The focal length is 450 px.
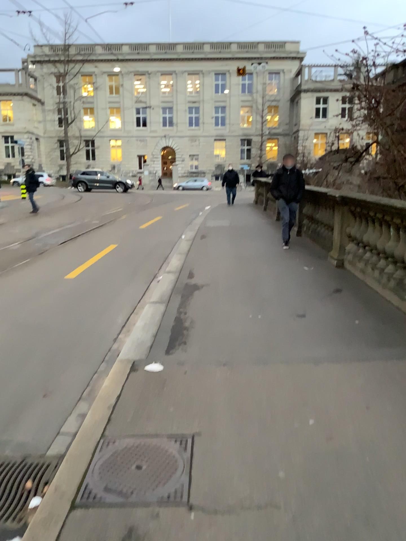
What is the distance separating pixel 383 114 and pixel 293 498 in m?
3.66

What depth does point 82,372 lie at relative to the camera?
11.8 ft

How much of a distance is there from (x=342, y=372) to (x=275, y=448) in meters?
1.11

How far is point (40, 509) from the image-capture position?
208 cm

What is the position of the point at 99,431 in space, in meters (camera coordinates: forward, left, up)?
(2.58, 0.59, -0.96)

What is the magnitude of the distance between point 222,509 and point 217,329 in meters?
2.28

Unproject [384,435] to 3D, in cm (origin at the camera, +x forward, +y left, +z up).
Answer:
(250, -102, -95)

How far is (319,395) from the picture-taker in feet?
9.73

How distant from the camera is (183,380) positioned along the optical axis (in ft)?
10.6

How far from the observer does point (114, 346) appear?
4094mm

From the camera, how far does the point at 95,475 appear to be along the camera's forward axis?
87.4 inches

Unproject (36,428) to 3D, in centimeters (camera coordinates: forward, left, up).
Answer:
(282, 105, -104)

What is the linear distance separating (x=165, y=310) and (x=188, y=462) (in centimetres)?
255

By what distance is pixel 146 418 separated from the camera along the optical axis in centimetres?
271

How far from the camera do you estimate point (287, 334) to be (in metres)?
4.05

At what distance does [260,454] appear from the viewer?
2.35 meters

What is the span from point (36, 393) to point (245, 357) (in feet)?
5.29
